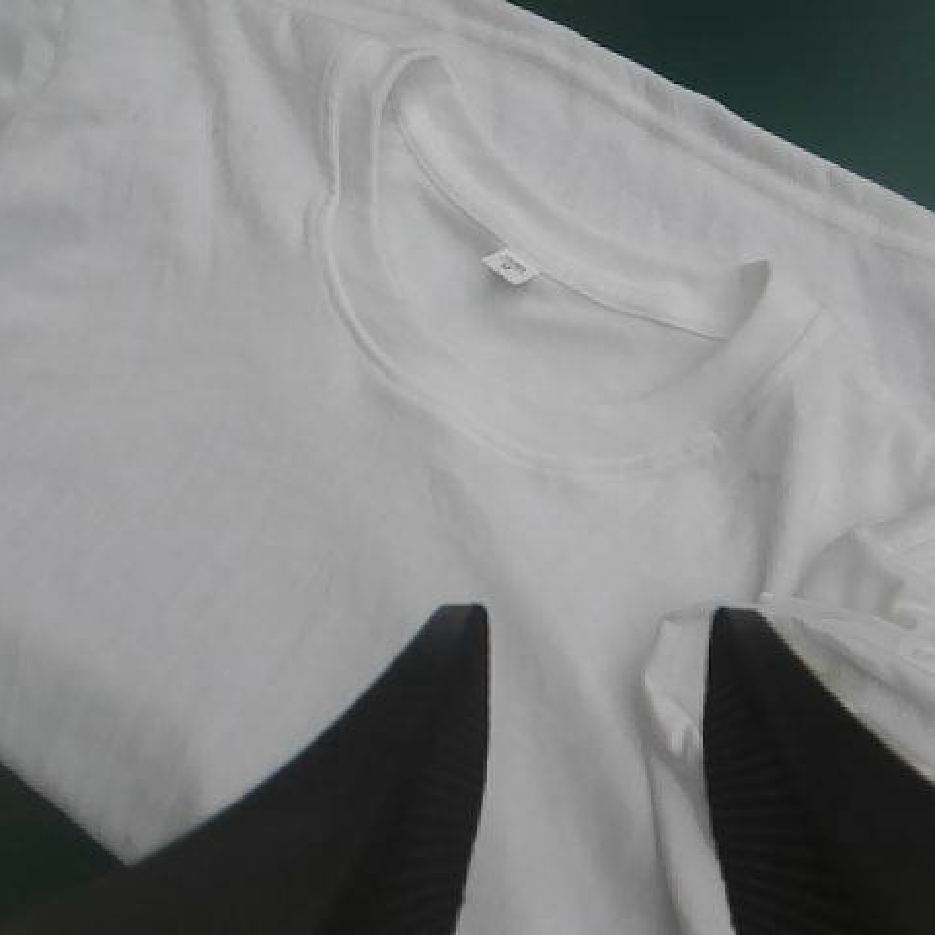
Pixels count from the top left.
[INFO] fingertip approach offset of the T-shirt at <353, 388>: 8 inches
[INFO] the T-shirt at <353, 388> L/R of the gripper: left
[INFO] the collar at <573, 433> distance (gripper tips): 8 inches
